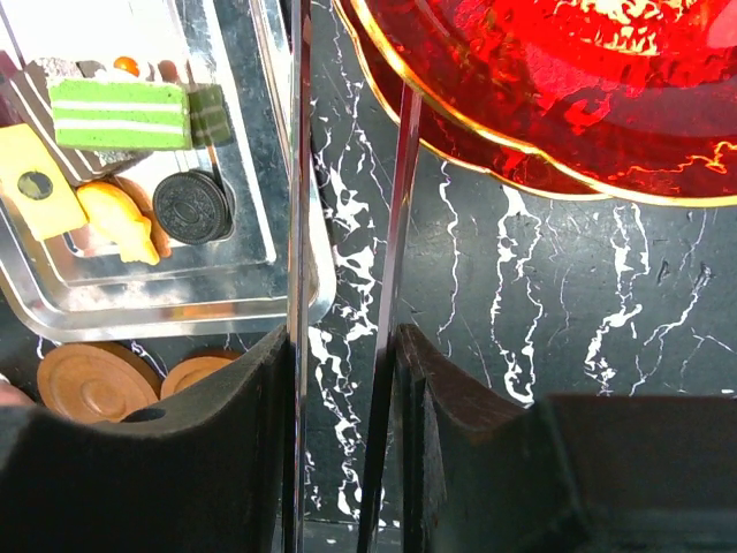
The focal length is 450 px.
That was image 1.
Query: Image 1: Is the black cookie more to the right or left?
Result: Left
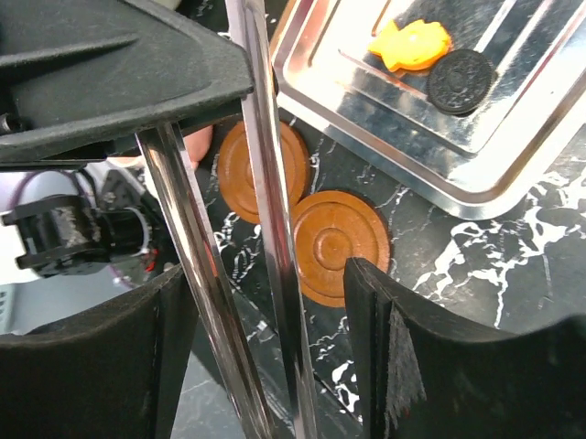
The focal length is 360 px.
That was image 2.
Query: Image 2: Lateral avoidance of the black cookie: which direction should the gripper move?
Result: Left
